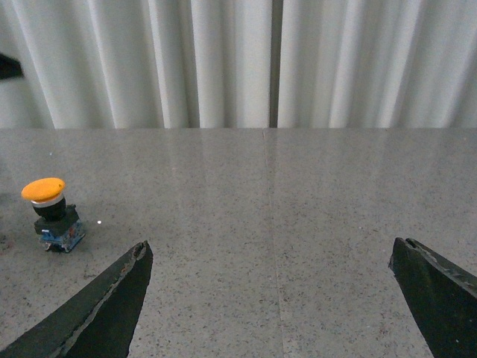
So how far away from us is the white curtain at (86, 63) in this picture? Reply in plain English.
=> In camera coordinates, the white curtain at (86, 63) has a depth of 646 mm.
